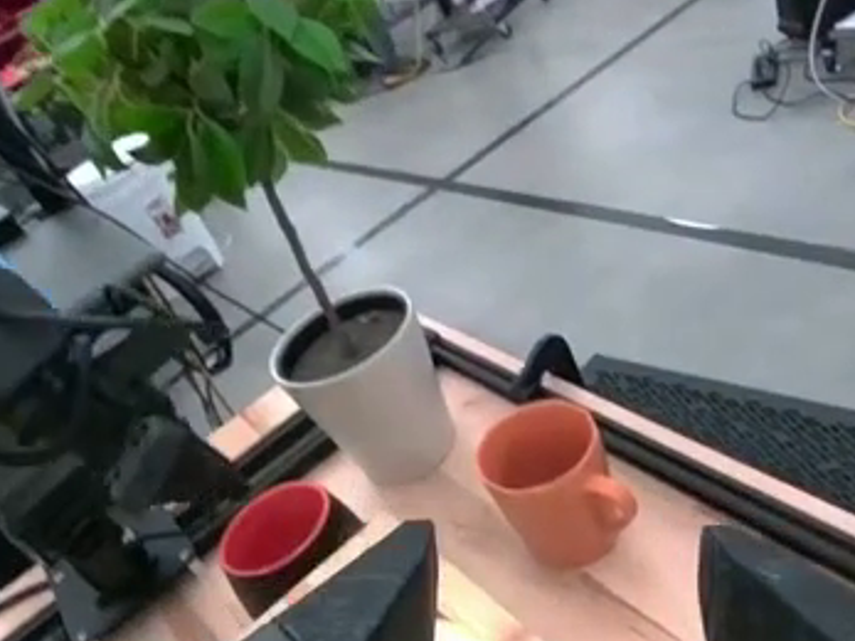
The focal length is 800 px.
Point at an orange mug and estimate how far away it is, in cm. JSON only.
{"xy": [570, 506], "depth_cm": 53.8}
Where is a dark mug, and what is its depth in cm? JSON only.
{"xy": [296, 523], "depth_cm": 59.1}
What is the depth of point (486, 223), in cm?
306.7
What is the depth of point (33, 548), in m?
0.676
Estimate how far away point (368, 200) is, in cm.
358.6
